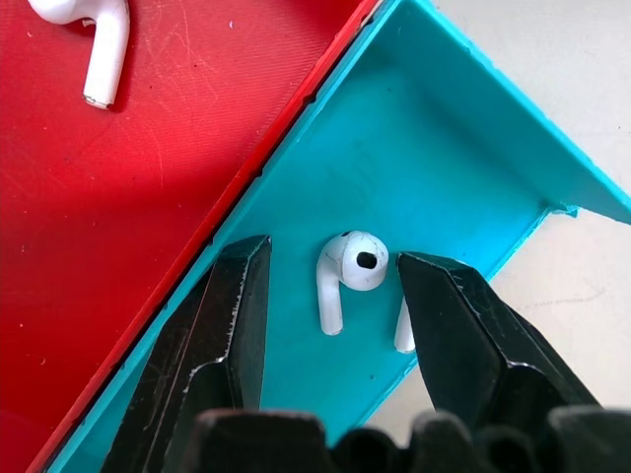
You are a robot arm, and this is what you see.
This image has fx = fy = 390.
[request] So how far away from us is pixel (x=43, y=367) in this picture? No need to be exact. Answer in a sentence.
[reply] From the lens, pixel (x=43, y=367) is about 11 cm away.
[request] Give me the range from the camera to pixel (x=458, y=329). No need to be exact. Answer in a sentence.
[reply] From the lens, pixel (x=458, y=329) is about 7 cm away.
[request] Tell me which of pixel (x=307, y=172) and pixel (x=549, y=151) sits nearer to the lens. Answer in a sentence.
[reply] Between pixel (x=307, y=172) and pixel (x=549, y=151), the one more in the foreground is pixel (x=549, y=151).
